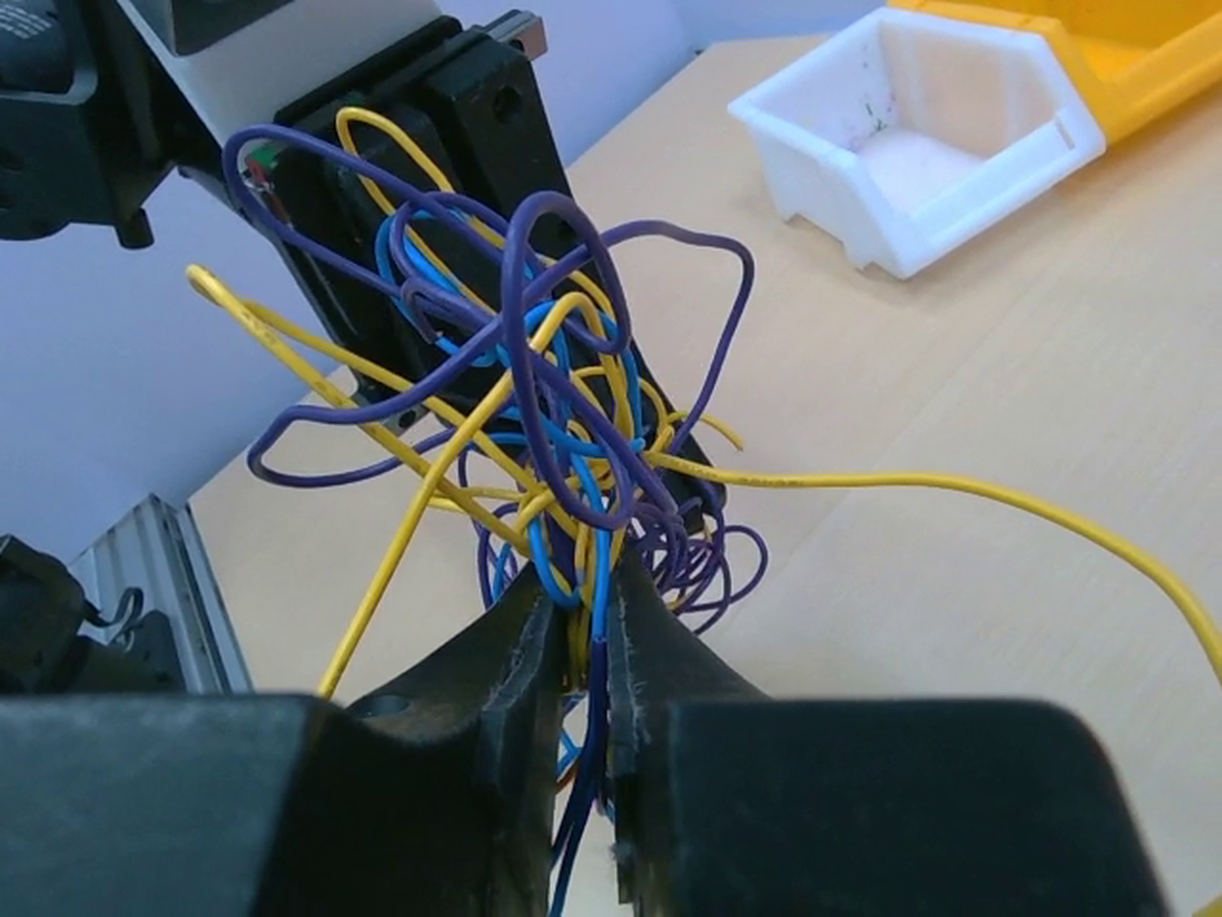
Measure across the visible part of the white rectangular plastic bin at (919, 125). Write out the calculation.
Actual size ≈ 17.3 cm
Edges: (782, 213), (1046, 46)
Size in pixels = √((1046 - 782)² + (213 - 46)²) = 312 px
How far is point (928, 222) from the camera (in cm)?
38.6
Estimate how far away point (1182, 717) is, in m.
0.235
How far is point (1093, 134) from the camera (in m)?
0.377
